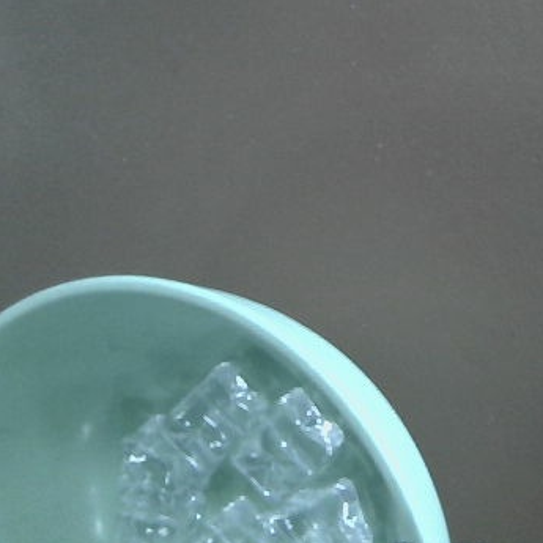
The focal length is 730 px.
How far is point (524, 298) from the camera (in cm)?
18.4
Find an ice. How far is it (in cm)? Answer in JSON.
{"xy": [247, 483], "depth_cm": 19.0}
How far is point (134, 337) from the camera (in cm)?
18.9
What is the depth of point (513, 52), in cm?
18.6
